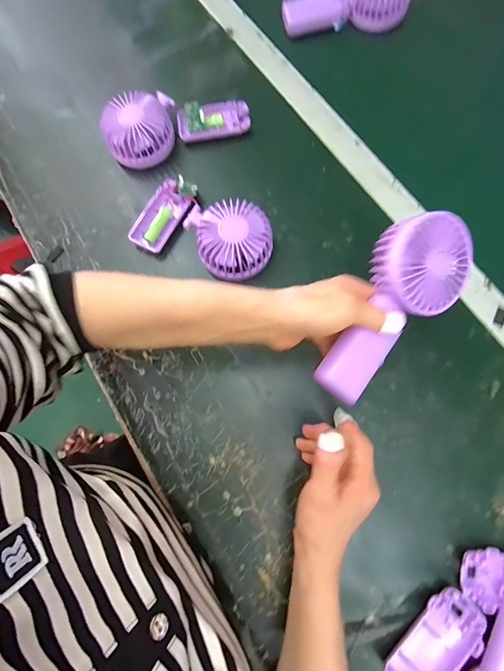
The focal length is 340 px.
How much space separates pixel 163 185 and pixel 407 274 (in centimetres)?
31.2

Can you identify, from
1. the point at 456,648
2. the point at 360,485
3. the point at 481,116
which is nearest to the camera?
the point at 360,485

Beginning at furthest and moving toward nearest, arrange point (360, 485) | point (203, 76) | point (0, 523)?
point (203, 76)
point (360, 485)
point (0, 523)

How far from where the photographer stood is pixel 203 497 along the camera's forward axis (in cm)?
35.2

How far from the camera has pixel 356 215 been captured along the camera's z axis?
417 mm

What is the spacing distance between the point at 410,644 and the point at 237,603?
0.514ft

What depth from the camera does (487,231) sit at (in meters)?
0.576

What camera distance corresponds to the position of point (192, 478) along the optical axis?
35.6 cm

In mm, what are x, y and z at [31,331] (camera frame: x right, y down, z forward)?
(-162, -3, 251)

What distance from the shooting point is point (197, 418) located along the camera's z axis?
1.219 ft

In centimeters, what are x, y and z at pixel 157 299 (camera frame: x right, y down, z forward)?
(-7.7, -2.9, 27.7)

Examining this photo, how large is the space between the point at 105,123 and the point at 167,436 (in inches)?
15.07

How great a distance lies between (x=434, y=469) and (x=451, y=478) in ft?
0.058

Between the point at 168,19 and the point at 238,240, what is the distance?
43.6 cm

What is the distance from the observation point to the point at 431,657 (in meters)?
0.303

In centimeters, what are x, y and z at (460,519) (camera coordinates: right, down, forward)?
(20.5, 18.2, 33.7)

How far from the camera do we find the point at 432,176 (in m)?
0.587

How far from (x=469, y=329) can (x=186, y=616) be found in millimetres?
383

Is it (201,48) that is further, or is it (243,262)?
(201,48)

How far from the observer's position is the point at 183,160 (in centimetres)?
45.7

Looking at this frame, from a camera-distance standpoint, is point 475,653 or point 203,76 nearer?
point 475,653

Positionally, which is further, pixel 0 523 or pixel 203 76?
pixel 203 76

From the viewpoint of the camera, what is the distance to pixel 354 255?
0.406 metres
